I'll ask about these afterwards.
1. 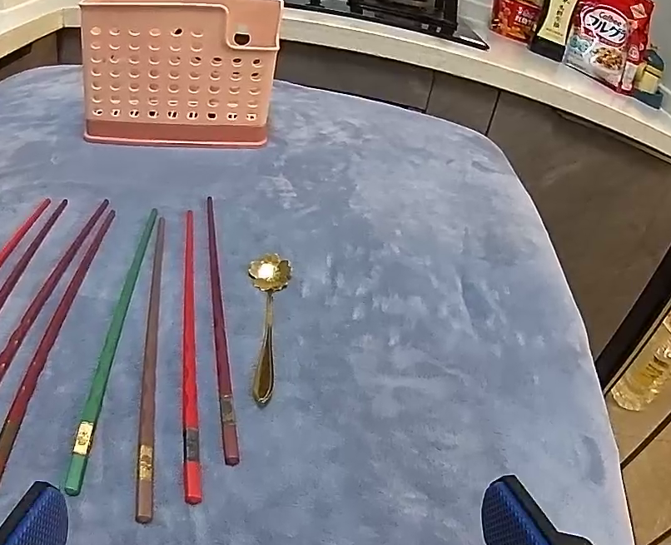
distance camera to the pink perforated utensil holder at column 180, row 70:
43.9 centimetres.
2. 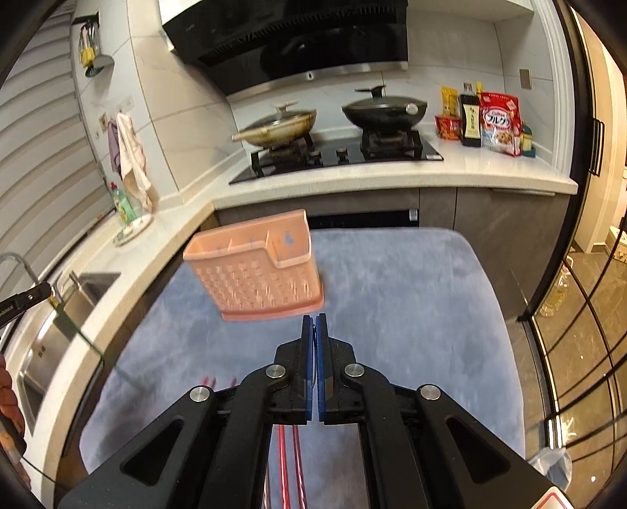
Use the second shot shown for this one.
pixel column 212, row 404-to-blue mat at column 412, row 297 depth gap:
30.8 centimetres.
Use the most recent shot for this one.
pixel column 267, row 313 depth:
39.3 centimetres.
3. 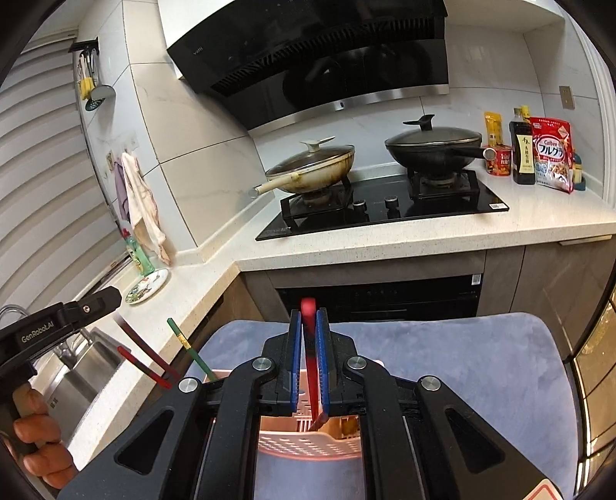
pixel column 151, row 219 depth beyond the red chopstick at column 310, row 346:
55.0 centimetres.
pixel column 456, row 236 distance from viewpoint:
45.3 centimetres.
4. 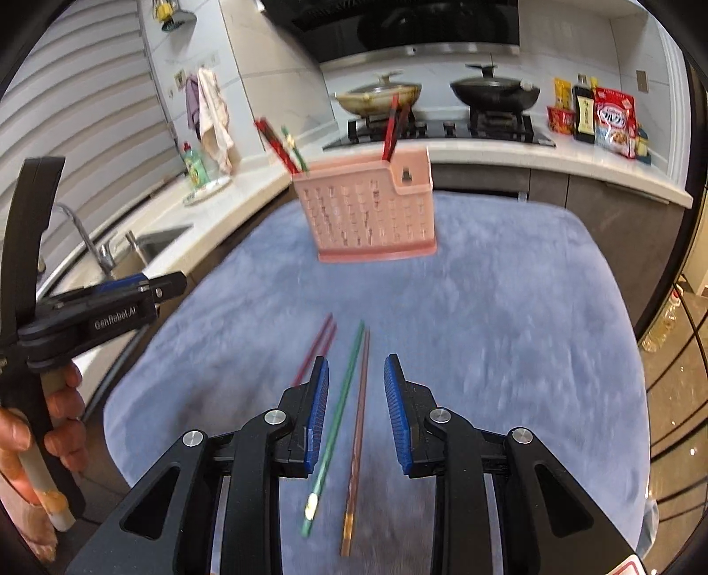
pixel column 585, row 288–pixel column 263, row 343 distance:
43.7 centimetres.
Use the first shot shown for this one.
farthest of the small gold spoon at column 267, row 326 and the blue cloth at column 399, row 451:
The small gold spoon.
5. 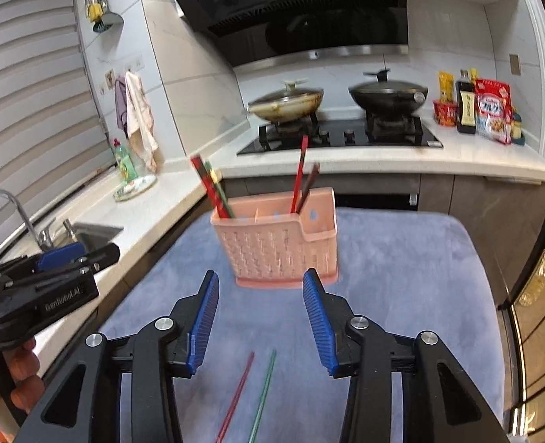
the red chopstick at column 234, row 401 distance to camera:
25.8 centimetres.
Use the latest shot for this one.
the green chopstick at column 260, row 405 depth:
24.8 centimetres.
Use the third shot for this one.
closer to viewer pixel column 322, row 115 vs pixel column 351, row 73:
Pixel column 351, row 73.
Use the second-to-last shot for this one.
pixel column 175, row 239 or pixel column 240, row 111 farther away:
Pixel column 240, row 111.
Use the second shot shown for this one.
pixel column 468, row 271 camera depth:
37.6 centimetres.
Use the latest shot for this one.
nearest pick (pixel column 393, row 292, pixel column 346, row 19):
Pixel column 393, row 292.
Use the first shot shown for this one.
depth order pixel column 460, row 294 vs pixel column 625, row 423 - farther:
Pixel column 625, row 423.
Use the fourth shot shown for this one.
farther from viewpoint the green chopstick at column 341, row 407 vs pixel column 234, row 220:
Pixel column 234, row 220.
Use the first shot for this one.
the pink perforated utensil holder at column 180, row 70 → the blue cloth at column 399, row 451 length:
37.7 centimetres.
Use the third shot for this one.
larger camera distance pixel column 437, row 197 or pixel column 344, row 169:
Pixel column 344, row 169.
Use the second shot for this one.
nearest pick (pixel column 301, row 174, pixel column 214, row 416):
Pixel column 214, row 416.
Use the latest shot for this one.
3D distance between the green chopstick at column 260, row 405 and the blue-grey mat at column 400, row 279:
29.8 centimetres.
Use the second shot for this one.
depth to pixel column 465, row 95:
62.0 centimetres.
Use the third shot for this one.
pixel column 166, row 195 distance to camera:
64.0 centimetres.
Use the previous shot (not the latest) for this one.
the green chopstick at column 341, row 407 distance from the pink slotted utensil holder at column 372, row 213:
24.8 centimetres.
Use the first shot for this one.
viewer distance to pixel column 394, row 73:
85.7 centimetres.
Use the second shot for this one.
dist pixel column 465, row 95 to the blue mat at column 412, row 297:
84.3 centimetres.
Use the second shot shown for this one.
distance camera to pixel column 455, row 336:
29.5 centimetres.
